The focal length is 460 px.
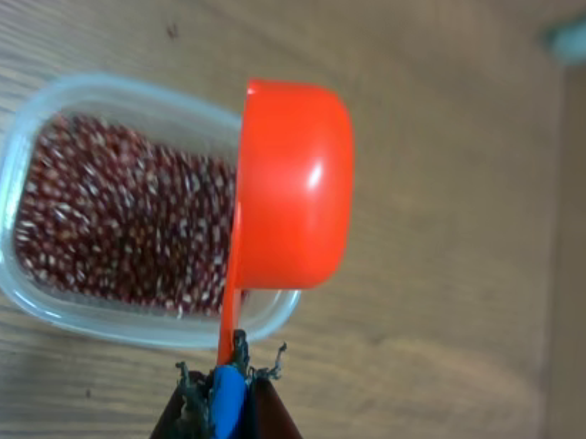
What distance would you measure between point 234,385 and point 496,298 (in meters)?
0.45

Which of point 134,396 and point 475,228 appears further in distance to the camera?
point 475,228

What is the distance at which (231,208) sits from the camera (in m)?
0.27

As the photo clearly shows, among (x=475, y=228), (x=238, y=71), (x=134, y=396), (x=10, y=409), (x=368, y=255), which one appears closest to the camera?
(x=10, y=409)

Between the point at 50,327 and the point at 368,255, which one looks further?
the point at 368,255

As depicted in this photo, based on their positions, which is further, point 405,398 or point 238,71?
point 405,398

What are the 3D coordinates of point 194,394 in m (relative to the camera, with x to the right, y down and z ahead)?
(-0.017, 0.030, 0.078)

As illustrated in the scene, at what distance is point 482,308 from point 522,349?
0.08 m

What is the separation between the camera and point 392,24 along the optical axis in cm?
42.3

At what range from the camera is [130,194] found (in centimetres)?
23.4

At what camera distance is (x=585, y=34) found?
1.847 ft

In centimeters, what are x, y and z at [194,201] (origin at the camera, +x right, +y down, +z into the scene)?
(-5.5, -1.0, 25.5)

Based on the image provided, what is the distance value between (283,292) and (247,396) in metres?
0.17

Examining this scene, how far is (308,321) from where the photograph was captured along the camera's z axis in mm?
345

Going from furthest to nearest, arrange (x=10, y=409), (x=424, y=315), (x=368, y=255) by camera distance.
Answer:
(x=424, y=315)
(x=368, y=255)
(x=10, y=409)

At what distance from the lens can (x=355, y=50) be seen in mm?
395

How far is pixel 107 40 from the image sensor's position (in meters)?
0.28

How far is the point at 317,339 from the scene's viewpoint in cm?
34.8

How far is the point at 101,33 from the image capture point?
27.3 cm

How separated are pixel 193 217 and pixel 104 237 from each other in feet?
0.16

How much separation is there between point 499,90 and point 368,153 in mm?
206

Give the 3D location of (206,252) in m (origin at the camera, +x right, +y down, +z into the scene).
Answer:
(-0.050, 0.019, 0.259)

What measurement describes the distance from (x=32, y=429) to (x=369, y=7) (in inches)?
15.77
